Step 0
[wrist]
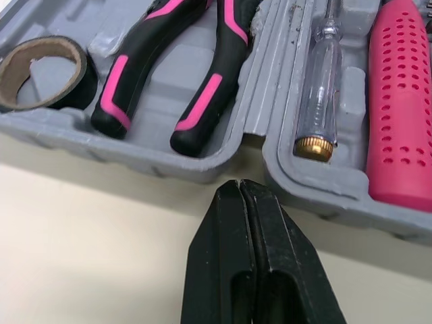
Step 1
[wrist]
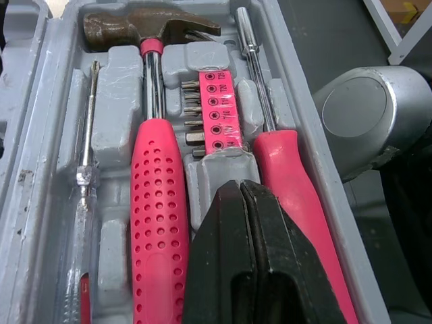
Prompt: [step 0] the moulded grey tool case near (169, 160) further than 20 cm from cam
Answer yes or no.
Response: no

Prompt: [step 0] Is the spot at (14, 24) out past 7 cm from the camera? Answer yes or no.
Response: yes

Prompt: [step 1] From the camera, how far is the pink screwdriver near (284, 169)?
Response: 10.5 cm

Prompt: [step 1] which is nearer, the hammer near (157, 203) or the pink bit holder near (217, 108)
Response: the hammer

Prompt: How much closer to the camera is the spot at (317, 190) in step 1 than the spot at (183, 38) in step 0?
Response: 2.4 cm

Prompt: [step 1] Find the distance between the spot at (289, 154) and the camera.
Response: 10.7 cm

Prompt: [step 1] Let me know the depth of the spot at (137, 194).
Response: 10.1 cm

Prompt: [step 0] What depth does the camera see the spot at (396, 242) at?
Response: 9.3 cm

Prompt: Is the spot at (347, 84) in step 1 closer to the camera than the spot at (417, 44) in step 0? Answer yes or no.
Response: no

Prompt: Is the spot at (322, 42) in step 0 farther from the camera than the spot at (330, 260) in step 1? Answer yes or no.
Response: yes

